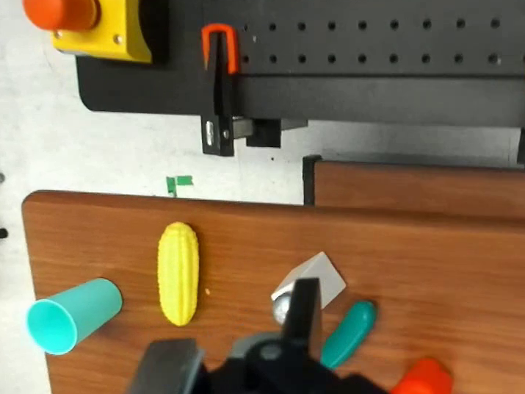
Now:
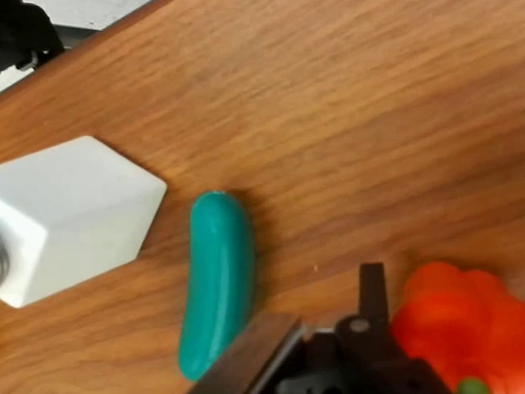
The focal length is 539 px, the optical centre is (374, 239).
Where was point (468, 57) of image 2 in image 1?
[487, 302]
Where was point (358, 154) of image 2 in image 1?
[429, 312]
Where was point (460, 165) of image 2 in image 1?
[466, 335]
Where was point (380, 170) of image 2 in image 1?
[435, 322]
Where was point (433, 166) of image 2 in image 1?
[456, 330]
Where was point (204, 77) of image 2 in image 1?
[384, 257]
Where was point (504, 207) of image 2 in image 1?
[475, 357]
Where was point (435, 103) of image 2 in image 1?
[467, 310]
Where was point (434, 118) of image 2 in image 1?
[464, 315]
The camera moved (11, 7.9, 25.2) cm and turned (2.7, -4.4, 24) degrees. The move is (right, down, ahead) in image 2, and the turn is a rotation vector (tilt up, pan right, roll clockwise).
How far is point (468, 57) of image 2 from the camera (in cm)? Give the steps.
Same point in image 1: (487, 302)
Lens distortion: small
Without the rotation = (487, 302) rotated by (-2.7, 4.4, -24) degrees = (552, 267)
Disparity in y = 267 − 57 = 210 px
Pixels from centre = 267 − 239 = 28 px
Depth = (focal length × move down − pixels from centre × move ahead) / disparity = (539 × 7.9 − 28 × 25.2) / 210 = (4258.1 − 705.6) / 210 = 3552.5 / 210 = 16.9 cm
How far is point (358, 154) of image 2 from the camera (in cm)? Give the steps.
Same point in image 1: (429, 312)
Lens distortion: small
Without the rotation = (429, 312) rotated by (-2.7, 4.4, -24) degrees = (501, 300)
Disparity in y = 300 − 154 = 146 px
Pixels from centre = 300 − 239 = 61 px
Depth = (focal length × move down − pixels from centre × move ahead) / disparity = (539 × 7.9 − 61 × 25.2) / 146 = (4258.1 − 1537.2) / 146 = 2720.9 / 146 = 18.6 cm
